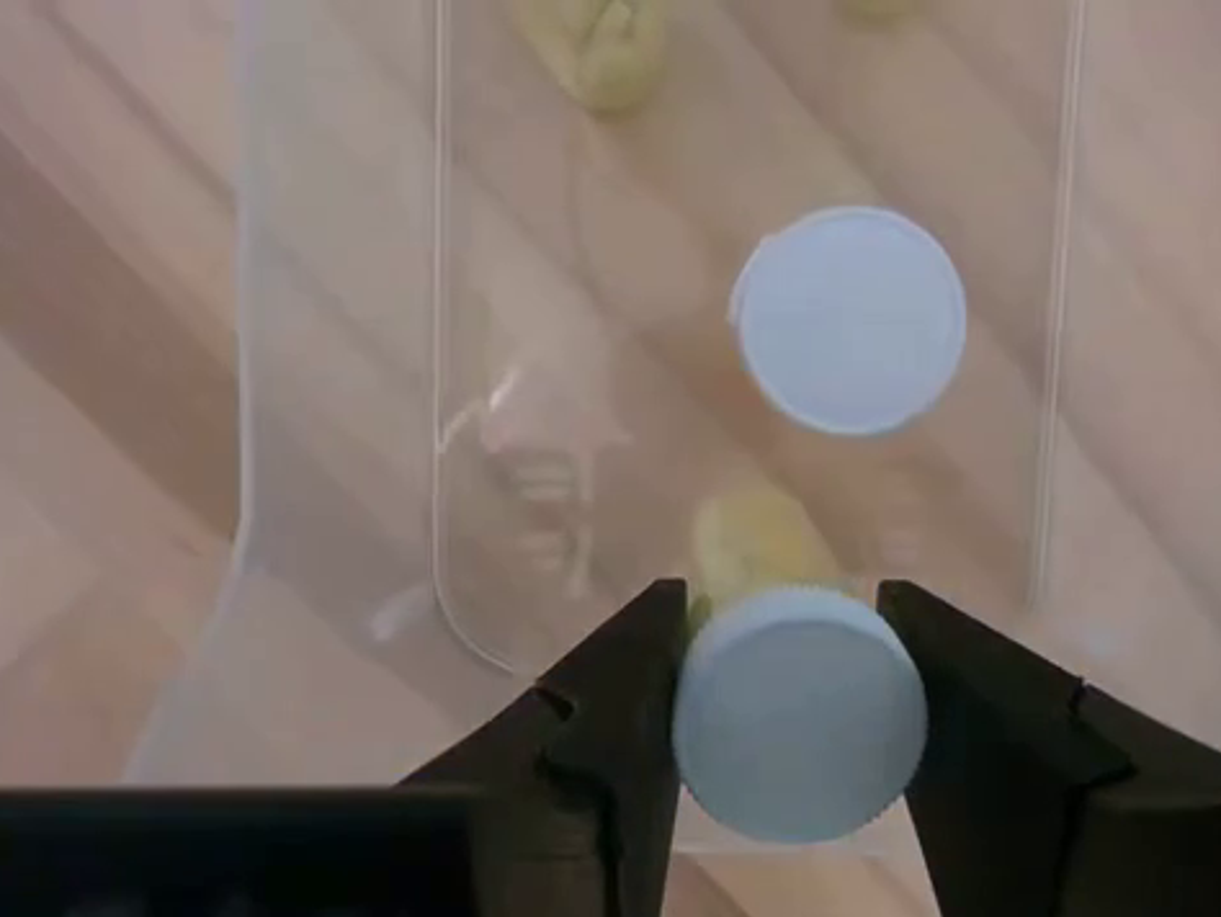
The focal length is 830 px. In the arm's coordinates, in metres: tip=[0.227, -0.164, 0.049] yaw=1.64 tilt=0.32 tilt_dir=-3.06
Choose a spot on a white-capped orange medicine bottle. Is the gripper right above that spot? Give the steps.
White-capped orange medicine bottle: at (794, 709)
Spot straight below the gripper: (792, 611)
Error right in the image ≈ -0.002 m
Error up in the image ≈ -0.004 m
Image right, in the arm's axes = (cos(yaw), sin(yaw)) = (cos(1.64), sin(1.64)) = (-0.069, 0.998)
Image up, in the arm's axes = (-sin(yaw), cos(yaw)) = (-0.998, -0.069)
Move = error right * image right + error up * image up = -0.002 * (-0.069, 0.998) + (-0.004) * (-0.998, -0.069) = (0.004, -0.002) m
Goal = tip + move = (0.227, -0.164) + (0.004, -0.002) = (0.231, -0.166) m
Distance to move = sqrt(0.004^2 + (-0.002)^2) = 0.004 m
Lined up (within 0.02 m)? 0.004 < 0.02, so yes
